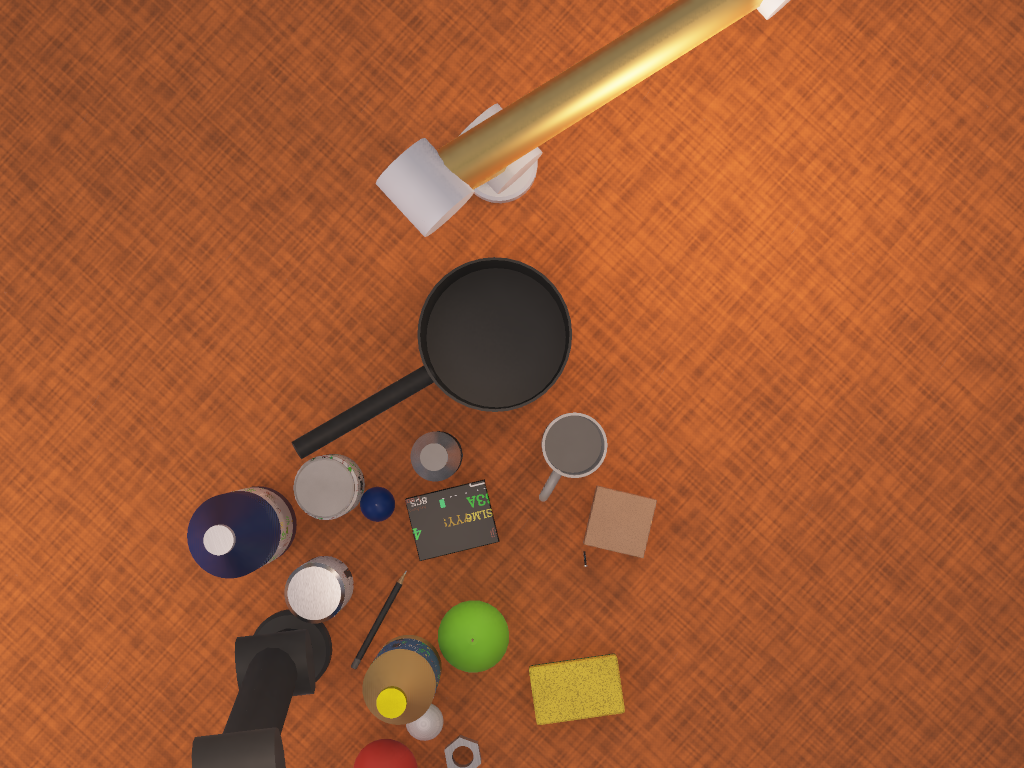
[request] Checking: how far is the ball at <427, 724> from my camera right now?
Options: 4.49 meters | 1.27 meters | 2.39 meters
[reply] 2.39 meters
[request] Checking: how far is the jar at <329, 486> from my camera right now?
Options: 2.32 meters | 5.08 meters
[reply] 2.32 meters
[request] Depth to the mug at <572, 448>, please.
Options: 2.43 meters | 4.00 meters | 10.82 meters | 6.58 meters
[reply] 2.43 meters
[request] What's the z-distance of pixel <92, 642> from the camera?
Options: 2.44 meters | 1.23 meters | 4.84 meters
[reply] 2.44 meters
[request] Estimate how far from the lens the sponge at <576, 689> is.
Options: 2.41 meters | 1.48 meters
[reply] 2.41 meters
[request] For this image, determine the depth of pixel <27, 560>.
Options: 0.39 meters | 2.44 meters | 0.72 meters | 1.32 meters
[reply] 2.44 meters
[request] Let me know the depth of pixel <495, 343>.
Options: 1.26 meters | 2.43 meters
[reply] 2.43 meters
[request] How much distance lies between pixel <623, 402> and the jar at <329, 486>, point to point?
Options: 0.18 meters | 0.36 meters | 0.25 meters | 0.51 meters
[reply] 0.36 meters
